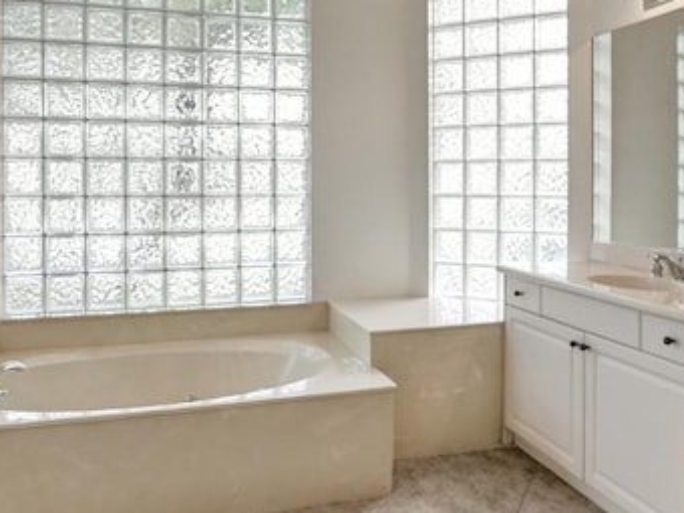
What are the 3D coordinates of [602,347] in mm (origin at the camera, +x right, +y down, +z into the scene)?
(931, 314, 2111)

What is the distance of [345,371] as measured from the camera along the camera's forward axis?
8.38ft

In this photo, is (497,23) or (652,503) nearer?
(652,503)

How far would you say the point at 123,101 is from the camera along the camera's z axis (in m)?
2.86

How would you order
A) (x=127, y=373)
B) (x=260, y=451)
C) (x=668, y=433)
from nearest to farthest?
(x=668, y=433) < (x=260, y=451) < (x=127, y=373)

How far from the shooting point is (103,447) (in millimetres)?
2141

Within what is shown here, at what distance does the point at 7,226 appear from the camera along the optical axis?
2.82 meters

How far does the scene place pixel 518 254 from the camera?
3108mm

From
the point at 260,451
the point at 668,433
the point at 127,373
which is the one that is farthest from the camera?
the point at 127,373

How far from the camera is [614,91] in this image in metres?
2.66

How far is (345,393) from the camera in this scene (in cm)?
233

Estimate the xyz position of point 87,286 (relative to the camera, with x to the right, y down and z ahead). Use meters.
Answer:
(-1.24, 0.13, 2.95)

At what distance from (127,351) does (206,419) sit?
85cm

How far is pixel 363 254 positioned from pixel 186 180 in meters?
1.02

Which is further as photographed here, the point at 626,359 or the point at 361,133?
the point at 361,133

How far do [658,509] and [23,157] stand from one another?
2940 millimetres

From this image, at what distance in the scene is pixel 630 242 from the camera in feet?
8.57

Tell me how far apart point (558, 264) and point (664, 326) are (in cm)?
95

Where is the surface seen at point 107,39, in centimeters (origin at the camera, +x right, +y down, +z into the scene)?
(-114, -107, 281)

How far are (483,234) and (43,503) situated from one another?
2.27m

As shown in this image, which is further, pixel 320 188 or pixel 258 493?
pixel 320 188

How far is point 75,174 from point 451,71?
6.61 feet

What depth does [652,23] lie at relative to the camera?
240 cm
